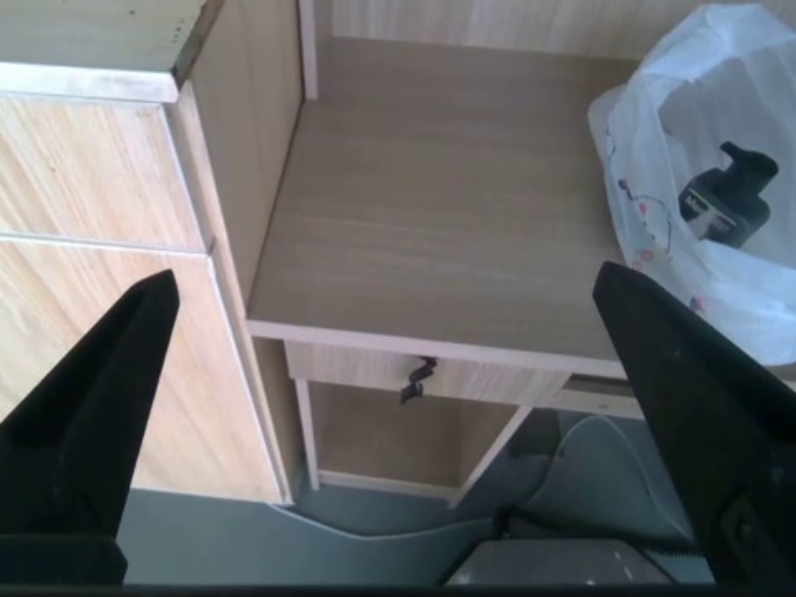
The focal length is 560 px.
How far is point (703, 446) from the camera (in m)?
0.094
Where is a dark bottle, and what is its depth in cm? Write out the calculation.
Location: (725, 213)
Edges: (706, 173), (764, 223)
Size in the image = √((764 - 706)² + (223 - 173)²) = 77 px
Physical size ≈ 6.1 cm
Depth = focal length × physical size / size in the image = 560 × 6.1 / 77 = 44.4 cm
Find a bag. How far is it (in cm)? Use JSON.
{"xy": [722, 88], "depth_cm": 60.1}
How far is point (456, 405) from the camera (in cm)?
109.9
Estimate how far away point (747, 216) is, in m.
0.460
